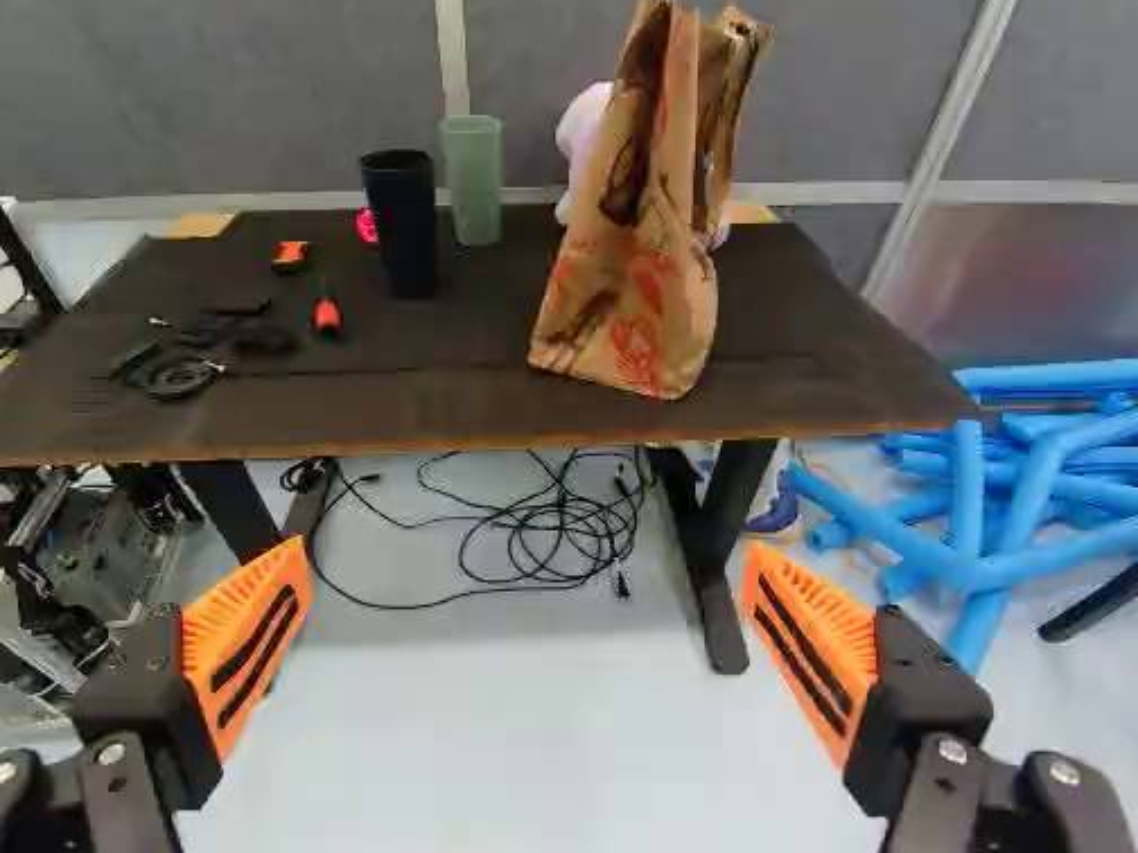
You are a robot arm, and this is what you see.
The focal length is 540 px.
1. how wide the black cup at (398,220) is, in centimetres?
7.9
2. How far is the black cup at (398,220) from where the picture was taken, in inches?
26.0
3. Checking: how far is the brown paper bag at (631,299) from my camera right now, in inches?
21.8
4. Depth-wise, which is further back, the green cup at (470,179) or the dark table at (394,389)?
green cup
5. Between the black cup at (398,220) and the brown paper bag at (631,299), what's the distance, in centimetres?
31.3
